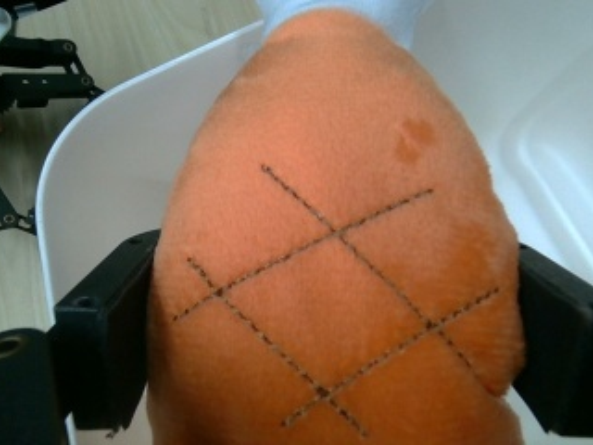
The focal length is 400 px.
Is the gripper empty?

No, it's holding something.

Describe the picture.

A black gripper holds an orange plush object with dark crisscross stitching over a white plastic container, with a pale wood-look surface and black mechanical parts at the left.

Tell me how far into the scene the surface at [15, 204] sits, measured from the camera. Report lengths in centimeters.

27.7 cm

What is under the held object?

A white plastic bin or tray.

